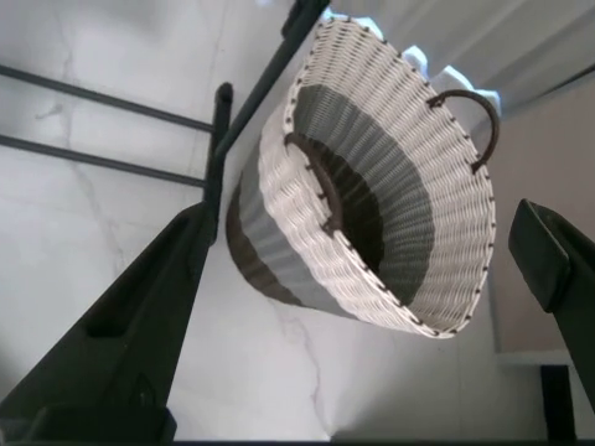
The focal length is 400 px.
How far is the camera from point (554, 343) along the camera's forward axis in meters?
1.03

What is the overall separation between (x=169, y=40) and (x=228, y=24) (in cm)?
18.3

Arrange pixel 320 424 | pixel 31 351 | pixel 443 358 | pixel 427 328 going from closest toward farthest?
1. pixel 427 328
2. pixel 31 351
3. pixel 320 424
4. pixel 443 358

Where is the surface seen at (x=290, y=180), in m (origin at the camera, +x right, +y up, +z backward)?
(-0.007, 0.059, -0.555)

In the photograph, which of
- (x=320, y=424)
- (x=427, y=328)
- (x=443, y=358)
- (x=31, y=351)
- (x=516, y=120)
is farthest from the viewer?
(x=516, y=120)

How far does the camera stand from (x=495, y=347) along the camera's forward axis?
1184 mm

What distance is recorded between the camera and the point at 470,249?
668 millimetres

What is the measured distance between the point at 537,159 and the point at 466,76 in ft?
1.46

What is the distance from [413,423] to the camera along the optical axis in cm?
99.8

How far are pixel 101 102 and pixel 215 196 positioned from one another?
0.31 meters

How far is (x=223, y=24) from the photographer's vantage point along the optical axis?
109.6cm

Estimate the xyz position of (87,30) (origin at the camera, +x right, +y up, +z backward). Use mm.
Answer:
(-463, 428, -927)

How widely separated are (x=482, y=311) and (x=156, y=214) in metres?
0.98

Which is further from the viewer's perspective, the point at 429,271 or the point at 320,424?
the point at 320,424

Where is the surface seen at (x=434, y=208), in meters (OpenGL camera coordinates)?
(0.272, 0.029, -0.773)

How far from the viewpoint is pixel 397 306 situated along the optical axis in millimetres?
540

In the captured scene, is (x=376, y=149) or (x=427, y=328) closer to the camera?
(x=427, y=328)

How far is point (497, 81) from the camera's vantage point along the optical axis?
4.757ft

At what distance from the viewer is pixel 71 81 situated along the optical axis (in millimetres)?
878

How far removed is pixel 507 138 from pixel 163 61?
108.4 centimetres

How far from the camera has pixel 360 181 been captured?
92.4 cm

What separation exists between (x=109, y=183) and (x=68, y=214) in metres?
0.10
